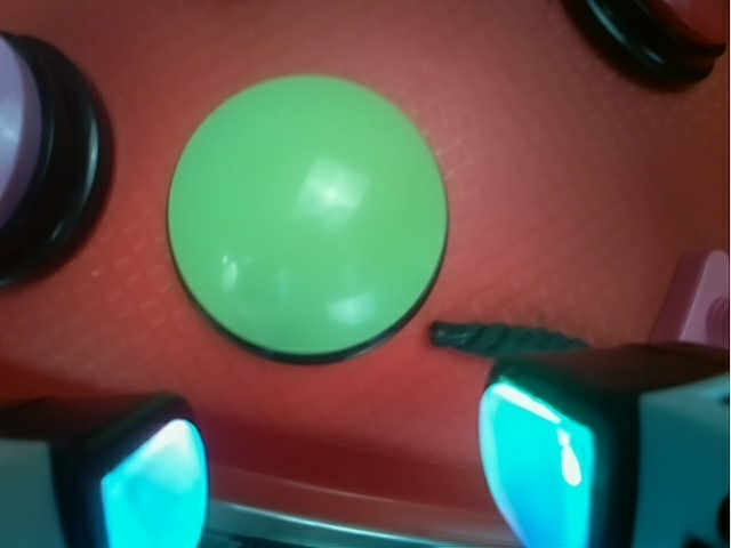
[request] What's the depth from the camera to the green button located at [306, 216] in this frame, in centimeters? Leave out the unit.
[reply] 9.1
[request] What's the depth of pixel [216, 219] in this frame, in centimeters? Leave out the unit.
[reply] 9.1
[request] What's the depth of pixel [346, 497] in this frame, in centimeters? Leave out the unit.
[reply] 11.6
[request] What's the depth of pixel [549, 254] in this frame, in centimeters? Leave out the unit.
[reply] 13.0
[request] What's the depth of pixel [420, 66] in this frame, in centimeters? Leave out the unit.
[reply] 12.6
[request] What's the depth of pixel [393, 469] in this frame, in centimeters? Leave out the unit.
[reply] 12.4
